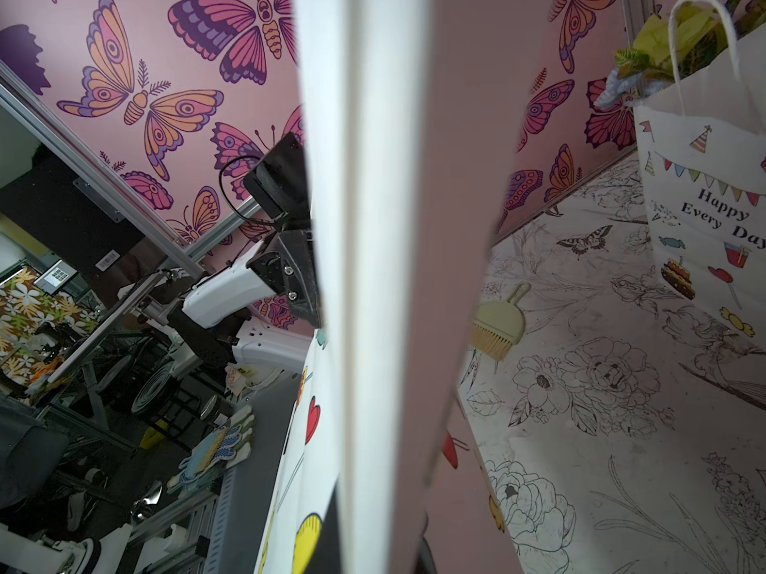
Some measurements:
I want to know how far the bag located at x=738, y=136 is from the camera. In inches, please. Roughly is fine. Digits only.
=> 11
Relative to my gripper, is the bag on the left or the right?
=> right
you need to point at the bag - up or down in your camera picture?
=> up
